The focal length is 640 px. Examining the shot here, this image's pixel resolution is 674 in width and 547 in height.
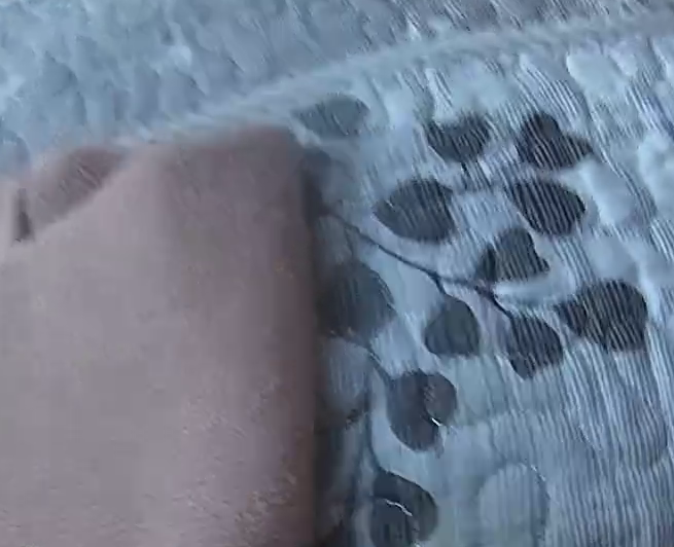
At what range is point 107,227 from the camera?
186mm

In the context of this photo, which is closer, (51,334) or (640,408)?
(640,408)

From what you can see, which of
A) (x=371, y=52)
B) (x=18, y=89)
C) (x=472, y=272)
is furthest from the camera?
(x=18, y=89)

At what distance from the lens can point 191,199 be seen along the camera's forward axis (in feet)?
0.581

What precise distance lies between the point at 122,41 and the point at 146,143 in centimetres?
6.9

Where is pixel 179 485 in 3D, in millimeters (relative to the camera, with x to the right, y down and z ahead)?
(-39, 53, 148)

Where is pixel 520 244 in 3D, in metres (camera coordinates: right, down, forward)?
(0.052, -0.010, 0.174)

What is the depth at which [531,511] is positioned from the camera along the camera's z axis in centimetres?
13.8

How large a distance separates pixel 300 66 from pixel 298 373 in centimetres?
12.7

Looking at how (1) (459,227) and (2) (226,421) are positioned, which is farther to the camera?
(1) (459,227)

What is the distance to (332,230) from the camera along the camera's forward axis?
0.193m

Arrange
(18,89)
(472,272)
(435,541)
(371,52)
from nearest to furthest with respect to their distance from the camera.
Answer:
(435,541), (472,272), (371,52), (18,89)

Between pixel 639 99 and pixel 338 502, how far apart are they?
0.163m

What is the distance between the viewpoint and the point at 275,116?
0.732 ft

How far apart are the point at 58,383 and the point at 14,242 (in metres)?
0.065

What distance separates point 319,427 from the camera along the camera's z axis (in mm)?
163

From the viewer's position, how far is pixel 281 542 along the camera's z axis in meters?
0.137

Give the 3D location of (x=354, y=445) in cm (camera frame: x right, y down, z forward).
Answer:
(0.5, 4.3, 15.8)

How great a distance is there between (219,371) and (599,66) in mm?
166

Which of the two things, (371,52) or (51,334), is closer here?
(51,334)

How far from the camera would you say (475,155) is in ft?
0.631

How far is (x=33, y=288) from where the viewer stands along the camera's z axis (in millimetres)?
198

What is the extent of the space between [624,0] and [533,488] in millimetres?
192
